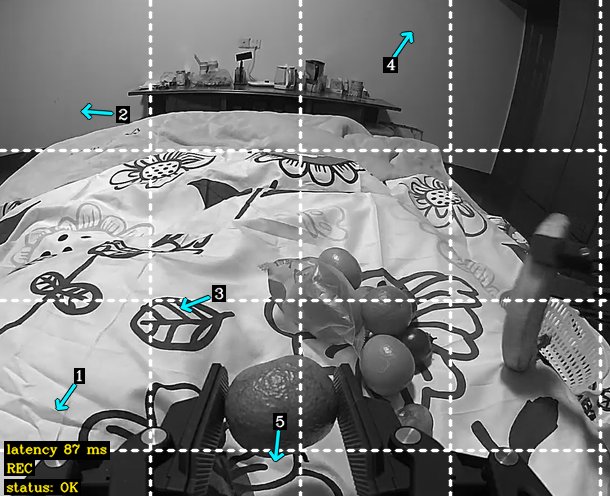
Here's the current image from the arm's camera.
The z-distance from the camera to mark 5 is 0.15 m.
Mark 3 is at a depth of 0.20 m.
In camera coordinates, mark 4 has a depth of 2.42 m.
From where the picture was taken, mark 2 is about 2.39 m away.
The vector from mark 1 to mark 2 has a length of 3.25 m.
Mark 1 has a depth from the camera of 0.12 m.
